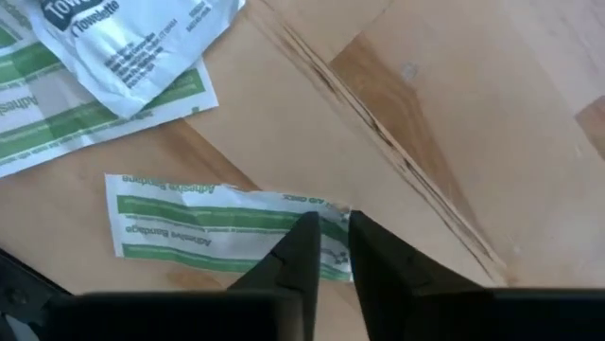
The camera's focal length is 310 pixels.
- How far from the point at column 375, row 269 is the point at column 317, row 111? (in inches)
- 2.0 in
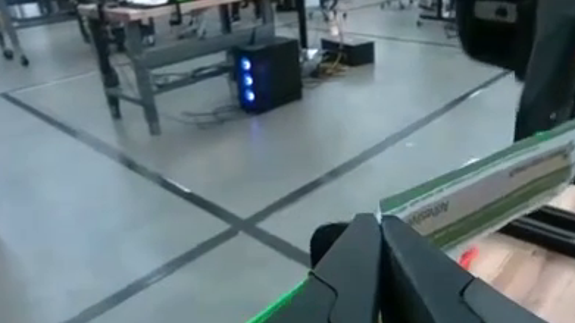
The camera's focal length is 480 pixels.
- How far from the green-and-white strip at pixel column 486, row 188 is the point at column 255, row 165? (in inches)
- 107.4 in
